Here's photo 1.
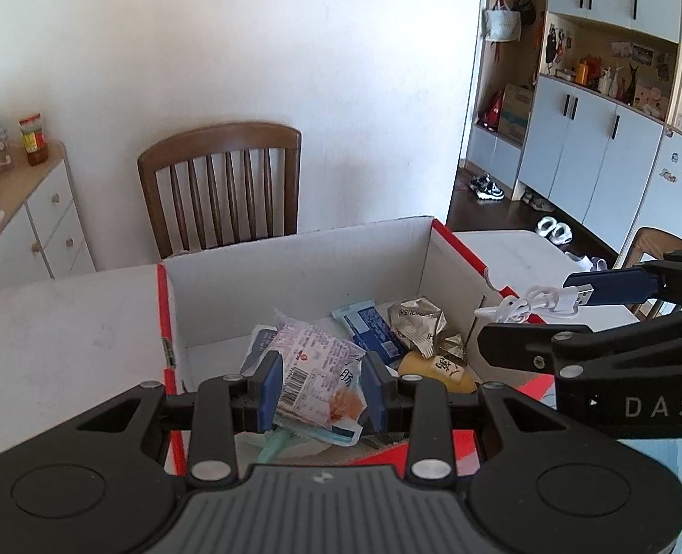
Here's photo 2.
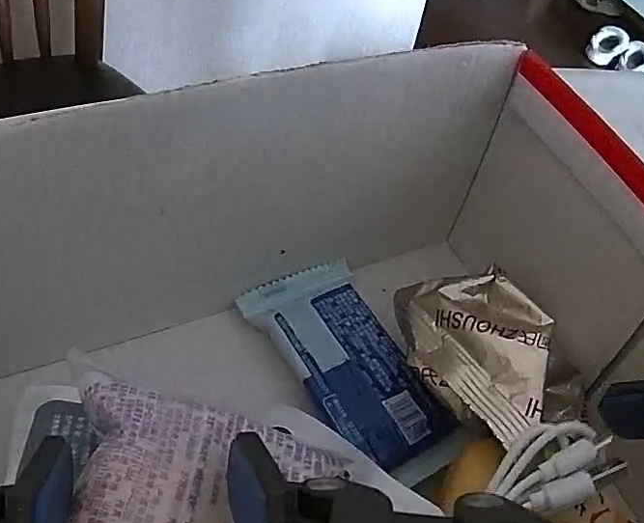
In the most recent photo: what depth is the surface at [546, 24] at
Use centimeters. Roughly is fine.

roughly 233 centimeters

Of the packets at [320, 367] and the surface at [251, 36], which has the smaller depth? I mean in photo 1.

the packets at [320, 367]

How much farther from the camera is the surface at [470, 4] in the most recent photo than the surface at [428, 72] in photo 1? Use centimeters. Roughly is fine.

125 centimeters

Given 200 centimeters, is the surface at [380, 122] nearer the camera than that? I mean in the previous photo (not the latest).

yes

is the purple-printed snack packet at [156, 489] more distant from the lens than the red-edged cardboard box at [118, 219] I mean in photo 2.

no

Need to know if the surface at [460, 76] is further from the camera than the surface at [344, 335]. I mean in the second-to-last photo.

yes

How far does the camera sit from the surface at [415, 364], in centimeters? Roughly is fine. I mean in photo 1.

roughly 31 centimeters

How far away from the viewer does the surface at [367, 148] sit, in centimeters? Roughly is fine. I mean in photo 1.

roughly 115 centimeters

